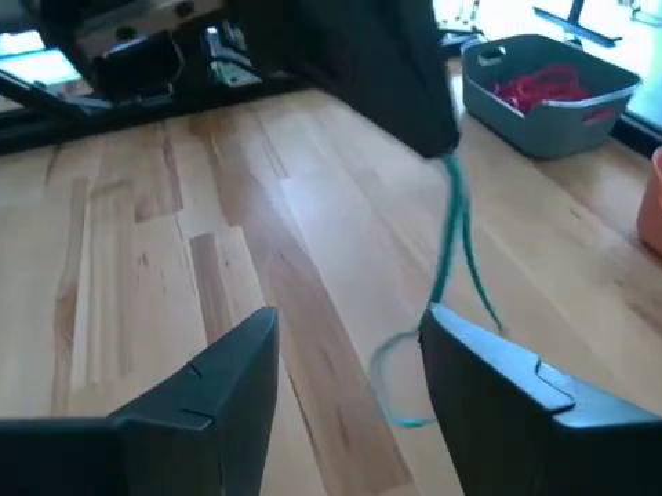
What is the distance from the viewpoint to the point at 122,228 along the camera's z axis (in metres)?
0.378

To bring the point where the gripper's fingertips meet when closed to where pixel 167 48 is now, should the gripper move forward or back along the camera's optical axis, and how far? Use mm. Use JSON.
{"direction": "forward", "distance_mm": 54}

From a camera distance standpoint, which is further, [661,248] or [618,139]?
[618,139]

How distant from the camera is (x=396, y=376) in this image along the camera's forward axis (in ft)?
0.874

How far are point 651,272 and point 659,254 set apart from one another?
0.069ft

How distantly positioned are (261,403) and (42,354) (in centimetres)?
27.6

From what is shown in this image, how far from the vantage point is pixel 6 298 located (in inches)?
12.77

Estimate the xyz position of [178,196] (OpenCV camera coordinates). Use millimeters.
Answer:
(-141, -48, 407)

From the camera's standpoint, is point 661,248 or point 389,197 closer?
point 661,248

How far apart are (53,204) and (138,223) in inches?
3.97

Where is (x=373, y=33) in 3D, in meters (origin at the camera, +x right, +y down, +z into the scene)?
(0.012, -0.061, 0.127)

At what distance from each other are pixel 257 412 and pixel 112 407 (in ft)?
0.738

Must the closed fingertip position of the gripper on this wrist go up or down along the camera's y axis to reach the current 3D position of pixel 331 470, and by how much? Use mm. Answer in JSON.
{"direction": "down", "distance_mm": 96}

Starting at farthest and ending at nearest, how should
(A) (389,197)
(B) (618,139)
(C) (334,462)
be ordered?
(B) (618,139)
(A) (389,197)
(C) (334,462)

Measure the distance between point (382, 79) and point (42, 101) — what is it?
18.47 inches

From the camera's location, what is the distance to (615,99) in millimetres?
379

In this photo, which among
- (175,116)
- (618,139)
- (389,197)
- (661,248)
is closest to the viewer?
(661,248)

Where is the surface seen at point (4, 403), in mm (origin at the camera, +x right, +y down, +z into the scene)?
(-199, 95, 263)

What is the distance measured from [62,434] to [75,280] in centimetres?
35.1

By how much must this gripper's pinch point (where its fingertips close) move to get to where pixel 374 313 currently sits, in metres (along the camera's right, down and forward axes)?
(0.022, 0.025, 0.191)

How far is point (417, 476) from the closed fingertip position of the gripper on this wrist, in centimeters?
15.6

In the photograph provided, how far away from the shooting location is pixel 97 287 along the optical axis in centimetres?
32.9

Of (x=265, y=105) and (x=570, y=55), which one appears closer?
(x=570, y=55)

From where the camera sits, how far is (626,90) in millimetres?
382

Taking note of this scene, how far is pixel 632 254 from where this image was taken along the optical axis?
0.328m

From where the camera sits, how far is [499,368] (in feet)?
0.238

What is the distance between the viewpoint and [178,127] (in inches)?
19.73
